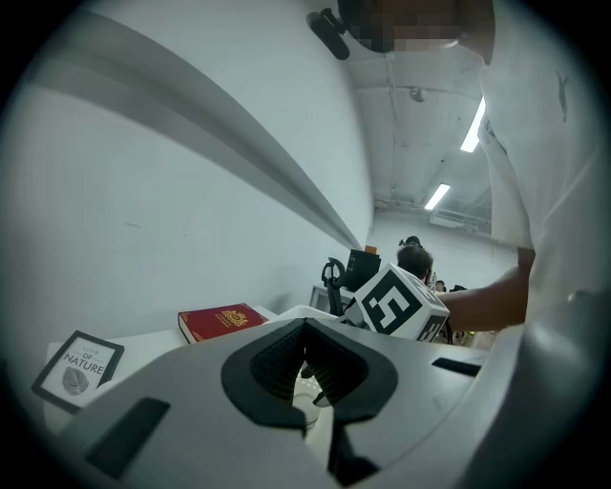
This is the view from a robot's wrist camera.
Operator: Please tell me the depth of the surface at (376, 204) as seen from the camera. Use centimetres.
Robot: 437.7
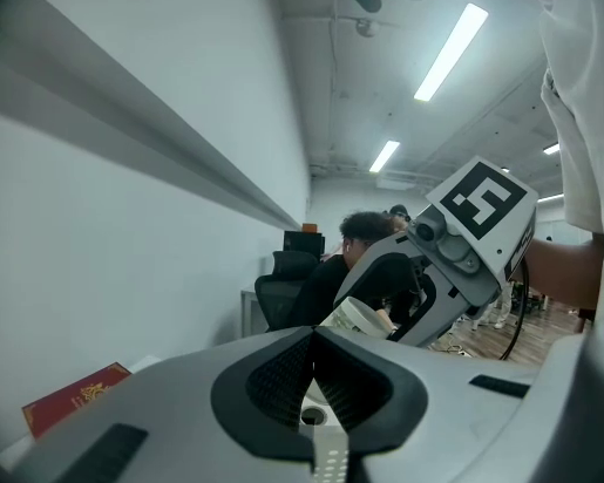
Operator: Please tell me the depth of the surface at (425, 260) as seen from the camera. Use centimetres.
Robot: 14.5
